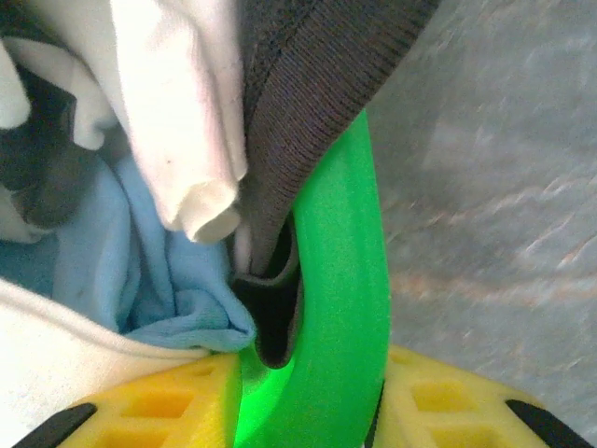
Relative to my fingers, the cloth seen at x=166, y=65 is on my left.
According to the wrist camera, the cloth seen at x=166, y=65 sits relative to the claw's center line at 6.9 cm up.
